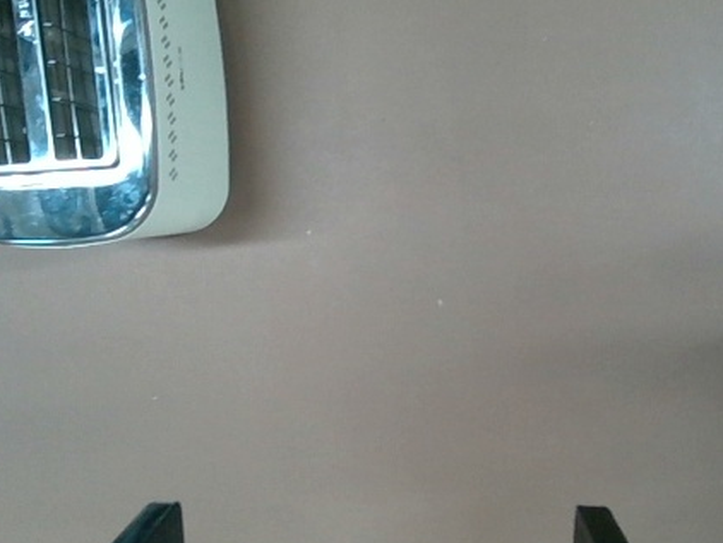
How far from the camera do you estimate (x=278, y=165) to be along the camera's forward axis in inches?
24.67

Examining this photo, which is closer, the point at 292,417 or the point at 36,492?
the point at 292,417

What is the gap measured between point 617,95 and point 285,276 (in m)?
0.346

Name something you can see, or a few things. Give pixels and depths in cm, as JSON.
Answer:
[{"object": "toaster", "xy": [53, 83], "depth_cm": 48.7}]

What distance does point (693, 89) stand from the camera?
0.571 m

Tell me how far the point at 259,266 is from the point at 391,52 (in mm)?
231

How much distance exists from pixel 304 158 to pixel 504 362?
266 millimetres

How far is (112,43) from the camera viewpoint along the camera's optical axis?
0.463 m

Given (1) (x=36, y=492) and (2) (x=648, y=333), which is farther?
(1) (x=36, y=492)

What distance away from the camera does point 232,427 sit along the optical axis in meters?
0.657

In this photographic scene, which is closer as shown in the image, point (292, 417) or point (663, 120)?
point (663, 120)

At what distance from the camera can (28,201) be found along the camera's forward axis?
0.484m

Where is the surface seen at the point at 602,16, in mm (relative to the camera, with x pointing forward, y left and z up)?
(576, -213, 226)

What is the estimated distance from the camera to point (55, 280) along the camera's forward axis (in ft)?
2.186

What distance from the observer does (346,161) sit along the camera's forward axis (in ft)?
2.028

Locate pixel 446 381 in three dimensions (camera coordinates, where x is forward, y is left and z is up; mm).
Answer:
(625, -81, -105)

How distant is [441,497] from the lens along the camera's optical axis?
0.637 meters

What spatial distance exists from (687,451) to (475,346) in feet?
0.746
